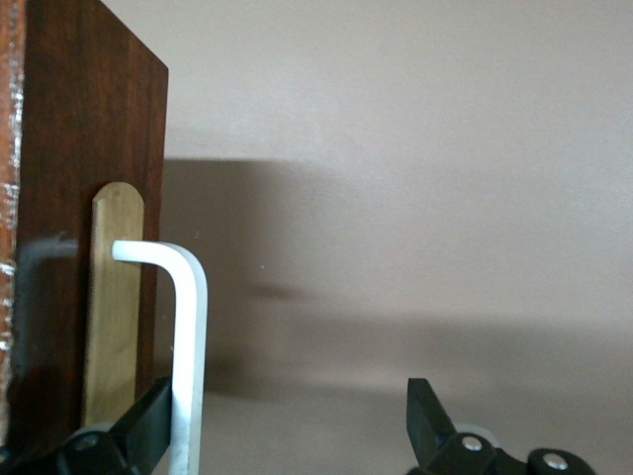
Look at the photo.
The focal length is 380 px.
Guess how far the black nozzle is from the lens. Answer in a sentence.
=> I can't tell, because I don't see any black nozzle.
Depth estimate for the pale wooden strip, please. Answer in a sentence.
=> The range from the camera to the pale wooden strip is 14.7 cm.
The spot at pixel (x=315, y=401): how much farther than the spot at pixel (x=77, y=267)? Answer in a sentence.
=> The spot at pixel (x=315, y=401) sits deeper in the scene than the spot at pixel (x=77, y=267), by 14.4 cm.
